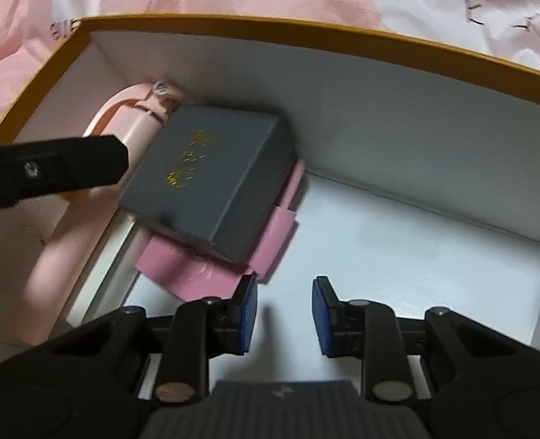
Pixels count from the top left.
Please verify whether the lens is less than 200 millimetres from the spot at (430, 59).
yes
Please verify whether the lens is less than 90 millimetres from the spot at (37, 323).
no
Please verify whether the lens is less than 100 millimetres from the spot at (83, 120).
no
